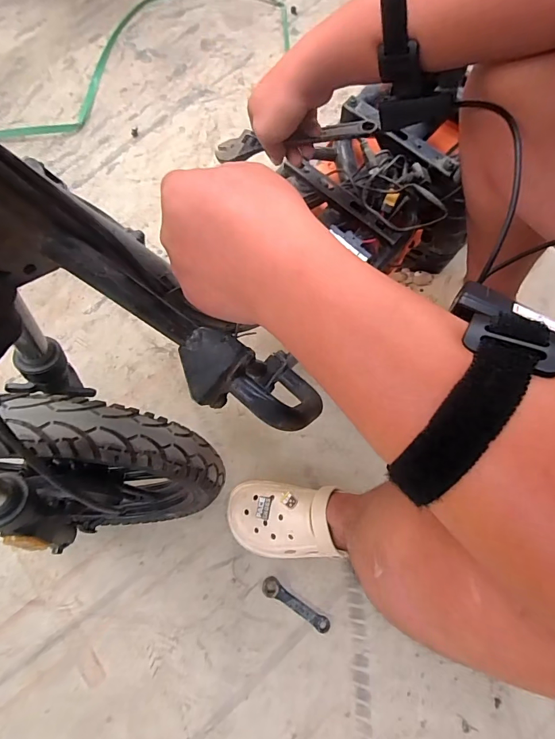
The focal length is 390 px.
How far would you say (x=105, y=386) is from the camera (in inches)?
29.59

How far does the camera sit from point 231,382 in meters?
0.273

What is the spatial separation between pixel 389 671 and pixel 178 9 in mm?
1558

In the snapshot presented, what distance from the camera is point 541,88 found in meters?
0.321

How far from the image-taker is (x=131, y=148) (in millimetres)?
909

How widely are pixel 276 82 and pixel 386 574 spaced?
44.8cm

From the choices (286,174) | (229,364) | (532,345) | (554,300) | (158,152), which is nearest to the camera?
(532,345)

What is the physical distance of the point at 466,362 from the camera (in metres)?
0.148

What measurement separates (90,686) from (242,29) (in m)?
1.474

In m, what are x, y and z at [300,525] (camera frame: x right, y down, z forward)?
(0.036, 0.244, 0.608)

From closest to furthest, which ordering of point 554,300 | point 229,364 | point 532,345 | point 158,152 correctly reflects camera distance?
point 532,345 < point 229,364 < point 554,300 < point 158,152

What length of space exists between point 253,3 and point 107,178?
64.5 cm

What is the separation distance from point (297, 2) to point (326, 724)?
158.2 cm

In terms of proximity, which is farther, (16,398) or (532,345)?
(16,398)

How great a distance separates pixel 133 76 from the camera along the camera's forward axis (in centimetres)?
96.6

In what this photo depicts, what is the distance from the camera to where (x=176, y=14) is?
3.382 ft

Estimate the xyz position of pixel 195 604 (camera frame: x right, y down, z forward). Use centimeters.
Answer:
(-13.8, 39.5, 65.3)

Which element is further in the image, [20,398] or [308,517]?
[308,517]

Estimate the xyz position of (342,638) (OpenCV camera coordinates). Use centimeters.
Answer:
(10.6, 43.7, 63.0)

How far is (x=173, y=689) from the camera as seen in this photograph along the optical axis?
61.4 cm

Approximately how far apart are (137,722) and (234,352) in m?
0.676

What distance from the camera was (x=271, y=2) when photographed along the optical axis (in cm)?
104.0
